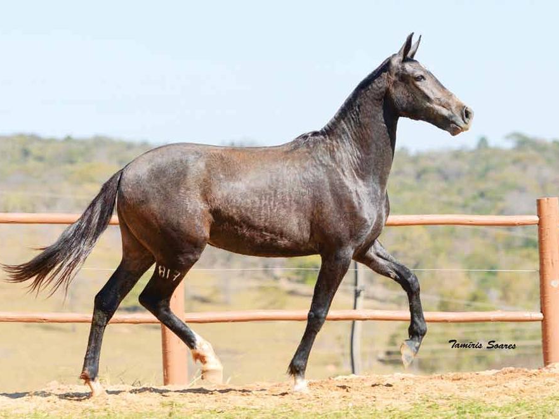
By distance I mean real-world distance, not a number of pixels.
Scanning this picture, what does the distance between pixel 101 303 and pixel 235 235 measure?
3.16 feet

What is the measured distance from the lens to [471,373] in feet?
43.4

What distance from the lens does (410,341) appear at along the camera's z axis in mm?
12236

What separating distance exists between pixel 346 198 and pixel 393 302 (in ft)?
120

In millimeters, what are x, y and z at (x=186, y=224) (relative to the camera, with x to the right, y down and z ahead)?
(-568, 93, 11065)

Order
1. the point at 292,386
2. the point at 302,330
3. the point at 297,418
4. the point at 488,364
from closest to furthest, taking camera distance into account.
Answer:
the point at 297,418 < the point at 292,386 < the point at 488,364 < the point at 302,330

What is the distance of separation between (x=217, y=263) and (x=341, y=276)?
38.1 m

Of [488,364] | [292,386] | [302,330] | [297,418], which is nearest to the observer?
[297,418]

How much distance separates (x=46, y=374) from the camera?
33646 millimetres

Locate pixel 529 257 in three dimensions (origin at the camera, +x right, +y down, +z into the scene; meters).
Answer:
(7.89, 1.50, 57.05)

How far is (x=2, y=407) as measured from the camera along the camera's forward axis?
10.8 metres

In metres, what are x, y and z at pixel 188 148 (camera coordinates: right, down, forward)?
(-0.58, -0.39, 11.52)

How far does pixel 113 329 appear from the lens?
50300mm

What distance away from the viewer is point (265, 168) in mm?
11554

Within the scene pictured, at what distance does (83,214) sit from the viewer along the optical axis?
455 inches

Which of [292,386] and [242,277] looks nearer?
[292,386]

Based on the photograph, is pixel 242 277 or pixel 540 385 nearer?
pixel 540 385

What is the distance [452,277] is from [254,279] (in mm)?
8399

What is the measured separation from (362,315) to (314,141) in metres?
2.08

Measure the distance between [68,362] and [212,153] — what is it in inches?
1089

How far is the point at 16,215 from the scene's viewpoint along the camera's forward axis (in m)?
13.1

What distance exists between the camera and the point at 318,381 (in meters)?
12.6
